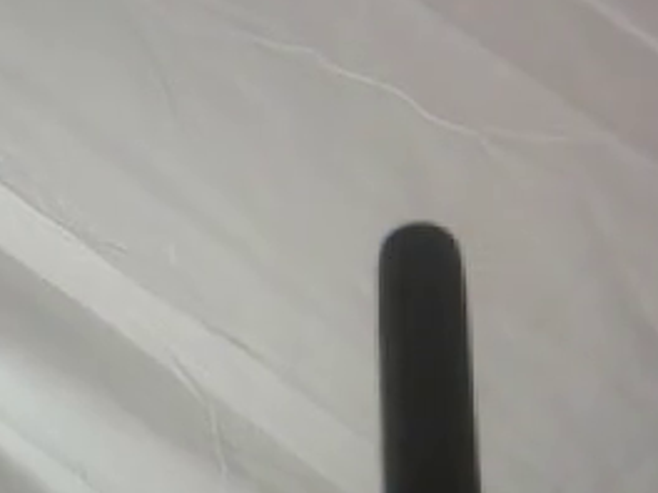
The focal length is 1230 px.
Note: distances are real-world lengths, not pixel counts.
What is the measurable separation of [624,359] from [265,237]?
0.606 ft

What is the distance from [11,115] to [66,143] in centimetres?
3.5

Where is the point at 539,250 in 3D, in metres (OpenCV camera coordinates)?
(0.088, 0.002, 0.510)

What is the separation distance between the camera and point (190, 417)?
75.7cm

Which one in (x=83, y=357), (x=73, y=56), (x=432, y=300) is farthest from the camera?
(x=83, y=357)

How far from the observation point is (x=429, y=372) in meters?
0.117

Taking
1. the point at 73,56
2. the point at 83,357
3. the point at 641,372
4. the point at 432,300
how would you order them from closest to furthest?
the point at 432,300, the point at 641,372, the point at 73,56, the point at 83,357

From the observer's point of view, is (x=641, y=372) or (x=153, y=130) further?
(x=153, y=130)

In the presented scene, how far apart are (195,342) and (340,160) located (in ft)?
0.659

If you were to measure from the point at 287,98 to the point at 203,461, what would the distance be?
33.1 cm

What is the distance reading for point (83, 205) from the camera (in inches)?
26.31

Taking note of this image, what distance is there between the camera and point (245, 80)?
1.765 feet

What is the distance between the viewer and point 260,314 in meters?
0.646

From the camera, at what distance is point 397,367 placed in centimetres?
11.8

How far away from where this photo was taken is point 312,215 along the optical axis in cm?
57.3

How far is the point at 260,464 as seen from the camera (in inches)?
29.52

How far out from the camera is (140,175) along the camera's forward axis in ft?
2.045

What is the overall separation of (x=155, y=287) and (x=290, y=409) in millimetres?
101

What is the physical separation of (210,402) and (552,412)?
0.238 m

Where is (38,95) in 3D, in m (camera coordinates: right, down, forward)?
(-0.143, -0.075, 0.626)

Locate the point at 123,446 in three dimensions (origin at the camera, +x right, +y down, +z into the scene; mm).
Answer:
(-138, 135, 833)
